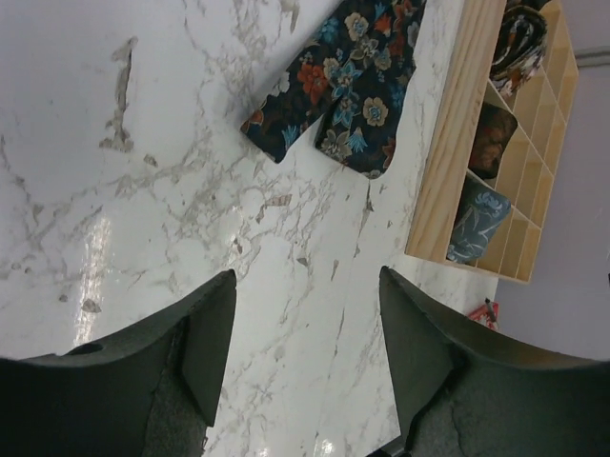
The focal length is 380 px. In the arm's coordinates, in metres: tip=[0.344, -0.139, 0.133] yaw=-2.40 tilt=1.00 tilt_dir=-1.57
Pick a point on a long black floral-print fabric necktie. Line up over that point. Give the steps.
Long black floral-print fabric necktie: at (350, 75)
Going straight down, the gripper lands at: (164, 232)
Offset right in the image ≈ 0.154 m
Offset up in the image ≈ 0.110 m
Image right, in the arm's axes = (cos(yaw), sin(yaw)) = (cos(-2.40), sin(-2.40)) = (-0.737, -0.675)
Image up, in the arm's axes = (-sin(yaw), cos(yaw)) = (0.675, -0.737)
Move = offset right * image right + offset up * image up = 0.154 * (-0.737, -0.675) + 0.110 * (0.675, -0.737) = (-0.039, -0.185) m
New position = tip + move = (0.344, -0.139) + (-0.039, -0.185) = (0.305, -0.324) m
Length of the move = sqrt((-0.039)^2 + (-0.185)^2) = 0.189 m
Already lined up (within 0.02 m)? 0.189 >= 0.02, so no
